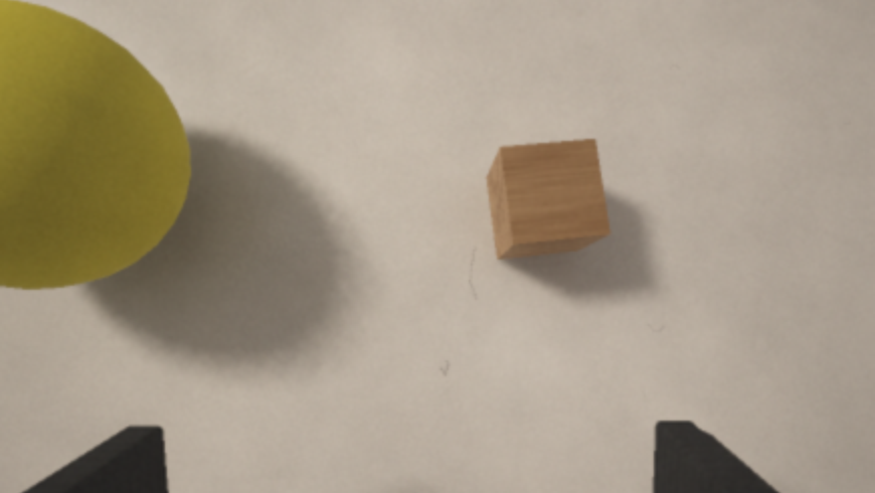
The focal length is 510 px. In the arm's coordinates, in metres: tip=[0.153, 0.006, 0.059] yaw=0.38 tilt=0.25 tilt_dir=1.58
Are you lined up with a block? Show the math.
Block: at (546, 198)
Spot straight below the gripper: (412, 432)
Gap right in the image ≈ 0.037 m
Gap up in the image ≈ 0.067 m
Image right, in the arm's axes = (cos(yaw), sin(yaw)) = (cos(0.38), sin(0.38)) = (0.929, 0.371)
Image up, in the arm's axes = (-sin(yaw), cos(yaw)) = (-0.371, 0.929)
Move = gap right × image right + gap up × image up = 0.037 × (0.929, 0.371) + 0.067 × (-0.371, 0.929) = (0.010, 0.076) m
Target = tip + move = (0.153, 0.006) + (0.010, 0.076) = (0.163, 0.082) m
Distance to move = √(0.010² + 0.076²) = 0.077 m
Lined up (within 0.02 m)? 0.077 ≥ 0.02, so no
